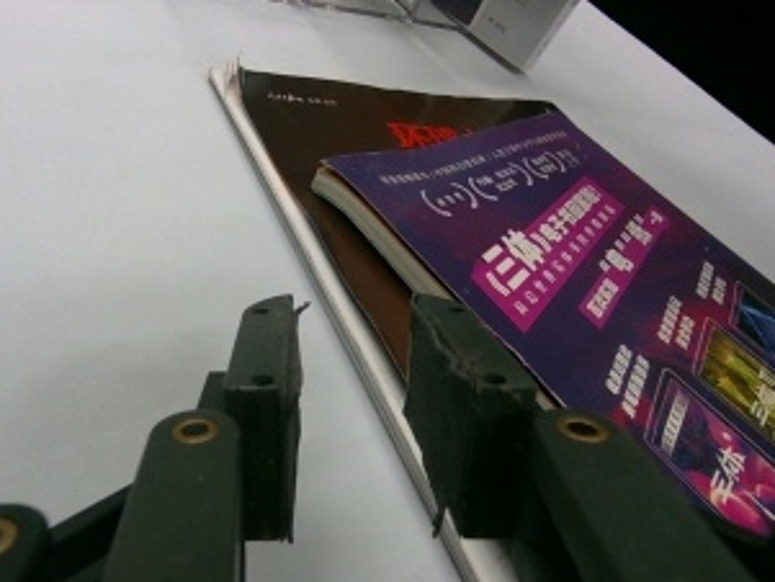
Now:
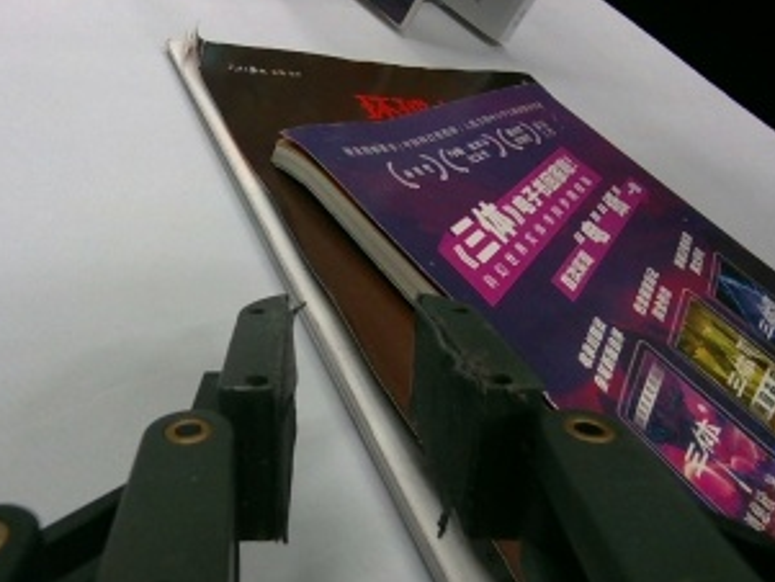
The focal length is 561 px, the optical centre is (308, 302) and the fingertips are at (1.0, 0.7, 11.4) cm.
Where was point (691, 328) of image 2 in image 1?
[714, 357]
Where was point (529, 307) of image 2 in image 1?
[557, 334]
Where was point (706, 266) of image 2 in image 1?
[728, 295]
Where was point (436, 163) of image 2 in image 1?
[466, 191]
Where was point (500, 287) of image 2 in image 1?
[530, 313]
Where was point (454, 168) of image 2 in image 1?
[484, 196]
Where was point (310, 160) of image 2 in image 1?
[349, 189]
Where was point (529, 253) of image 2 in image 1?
[556, 281]
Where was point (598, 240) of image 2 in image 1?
[622, 269]
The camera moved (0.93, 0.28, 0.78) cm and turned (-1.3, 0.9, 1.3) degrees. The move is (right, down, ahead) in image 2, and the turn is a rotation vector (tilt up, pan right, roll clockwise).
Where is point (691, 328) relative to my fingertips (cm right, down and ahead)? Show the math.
Match in image 1: (714, 357)
Lens distortion: small, but the parallax is too slight for a reliable depth
Depth ≈ 19.4 cm
Right of the camera ≈ 13.4 cm
Down from the camera ≈ 0.9 cm
Offset = (right, down, depth) - fingertips = (13.4, 0.9, 19.4) - (1.0, 0.7, 11.4) = (12.4, 0.2, 8.0) cm
Between the fingers? no
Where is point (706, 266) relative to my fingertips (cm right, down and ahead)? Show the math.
Match in image 1: (728, 295)
Lens distortion: small
With the camera's turn undone = (728, 295) rotated by (1.3, -0.9, -1.3) degrees = (714, 273)
Disparity in x = 714 - 706 = 8 px, too small to triangulate
Depth ≈ 22.3 cm
Right of the camera ≈ 16.0 cm
Down from the camera ≈ -1.4 cm
Offset = (right, down, depth) - fingertips = (16.0, -1.4, 22.3) - (1.0, 0.7, 11.4) = (15.0, -2.1, 10.9) cm
Between the fingers? no
